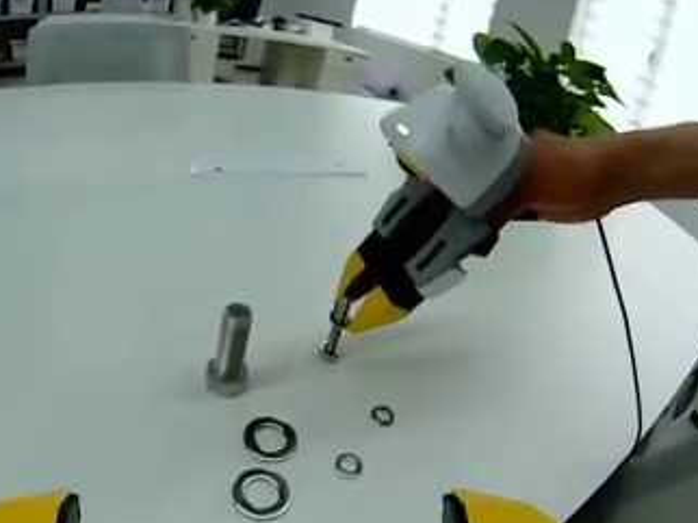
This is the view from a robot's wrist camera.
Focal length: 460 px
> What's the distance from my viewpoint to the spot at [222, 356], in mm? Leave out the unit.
298
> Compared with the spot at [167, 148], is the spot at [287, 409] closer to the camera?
yes
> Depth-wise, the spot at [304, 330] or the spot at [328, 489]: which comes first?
spot at [328, 489]
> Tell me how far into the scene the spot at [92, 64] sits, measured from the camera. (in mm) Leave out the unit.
940
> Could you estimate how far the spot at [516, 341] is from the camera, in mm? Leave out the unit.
481
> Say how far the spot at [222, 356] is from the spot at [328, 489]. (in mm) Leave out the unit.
115
